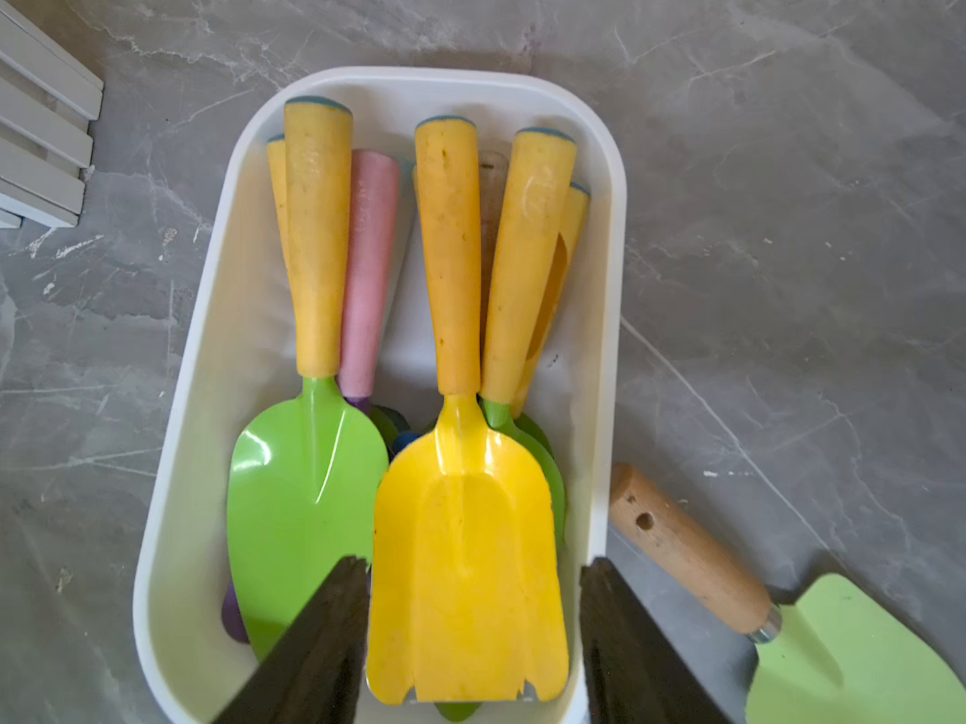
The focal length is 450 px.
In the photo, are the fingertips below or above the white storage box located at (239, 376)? below
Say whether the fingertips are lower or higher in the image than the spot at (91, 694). higher
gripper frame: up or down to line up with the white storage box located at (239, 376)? down
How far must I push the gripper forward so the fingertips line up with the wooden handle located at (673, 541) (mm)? 65mm
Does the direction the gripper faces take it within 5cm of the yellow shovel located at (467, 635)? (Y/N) N
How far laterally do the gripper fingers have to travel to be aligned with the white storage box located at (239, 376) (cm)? left by 10.0cm
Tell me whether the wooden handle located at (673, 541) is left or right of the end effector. right
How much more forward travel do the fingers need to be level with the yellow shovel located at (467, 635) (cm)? 3.9cm
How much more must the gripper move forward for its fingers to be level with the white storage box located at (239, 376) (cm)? 10.8cm
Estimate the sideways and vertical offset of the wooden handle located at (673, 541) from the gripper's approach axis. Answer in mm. right by 85mm; down by 67mm
